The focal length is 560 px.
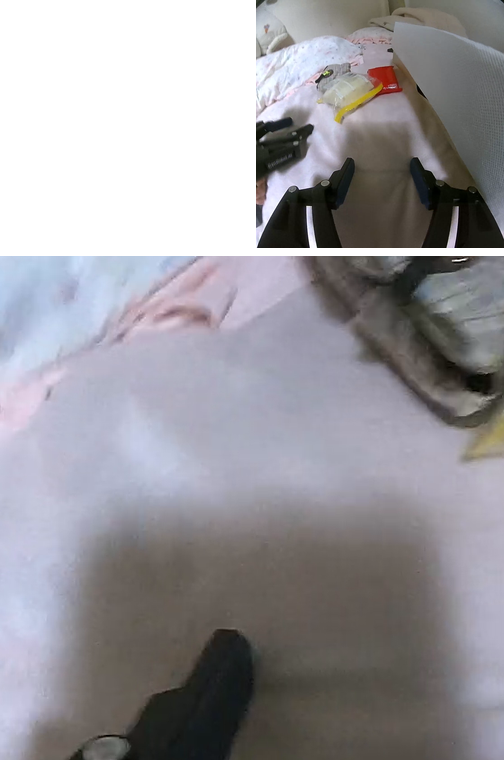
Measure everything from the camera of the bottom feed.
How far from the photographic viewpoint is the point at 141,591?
0.14 meters

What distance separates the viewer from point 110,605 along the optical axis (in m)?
0.14

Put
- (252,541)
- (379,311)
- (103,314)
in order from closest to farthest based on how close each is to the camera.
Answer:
(252,541) → (379,311) → (103,314)

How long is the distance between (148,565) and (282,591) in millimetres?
38

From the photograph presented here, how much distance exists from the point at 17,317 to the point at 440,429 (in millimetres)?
173

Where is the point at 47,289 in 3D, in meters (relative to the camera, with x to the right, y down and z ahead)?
(-0.090, -0.087, 0.207)

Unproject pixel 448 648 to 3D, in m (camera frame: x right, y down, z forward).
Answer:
(0.039, 0.029, 0.105)

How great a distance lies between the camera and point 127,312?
218mm

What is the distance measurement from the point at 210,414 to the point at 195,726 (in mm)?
110

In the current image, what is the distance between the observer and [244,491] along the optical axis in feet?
0.49

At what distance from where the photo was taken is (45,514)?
0.542 feet

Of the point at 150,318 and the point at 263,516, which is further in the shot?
the point at 150,318

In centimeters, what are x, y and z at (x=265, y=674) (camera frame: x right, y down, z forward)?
(0.2, 3.5, 11.4)

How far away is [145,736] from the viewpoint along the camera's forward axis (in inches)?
3.25

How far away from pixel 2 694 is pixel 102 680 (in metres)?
0.03

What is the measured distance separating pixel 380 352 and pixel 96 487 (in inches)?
3.99

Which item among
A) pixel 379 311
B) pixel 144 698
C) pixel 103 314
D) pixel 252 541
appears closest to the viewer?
pixel 144 698

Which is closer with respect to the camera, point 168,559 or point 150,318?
point 168,559

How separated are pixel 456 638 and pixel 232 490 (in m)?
0.07

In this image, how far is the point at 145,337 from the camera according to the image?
0.22 meters

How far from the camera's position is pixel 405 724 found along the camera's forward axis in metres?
0.10

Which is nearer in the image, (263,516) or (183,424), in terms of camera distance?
(263,516)

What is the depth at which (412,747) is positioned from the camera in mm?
95
